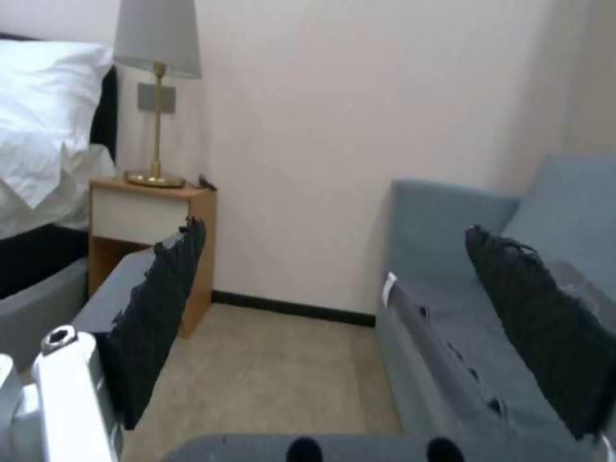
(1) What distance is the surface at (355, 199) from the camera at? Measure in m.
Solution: 1.50 metres
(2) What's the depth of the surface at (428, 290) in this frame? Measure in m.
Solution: 1.06 metres
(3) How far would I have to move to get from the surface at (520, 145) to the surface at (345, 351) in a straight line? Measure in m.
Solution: 1.08 metres
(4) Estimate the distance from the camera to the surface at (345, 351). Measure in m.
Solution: 1.33 metres
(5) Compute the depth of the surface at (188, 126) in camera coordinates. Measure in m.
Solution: 1.49 metres
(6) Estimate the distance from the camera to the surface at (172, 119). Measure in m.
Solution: 1.48 metres
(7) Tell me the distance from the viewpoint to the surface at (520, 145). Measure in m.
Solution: 1.44 metres
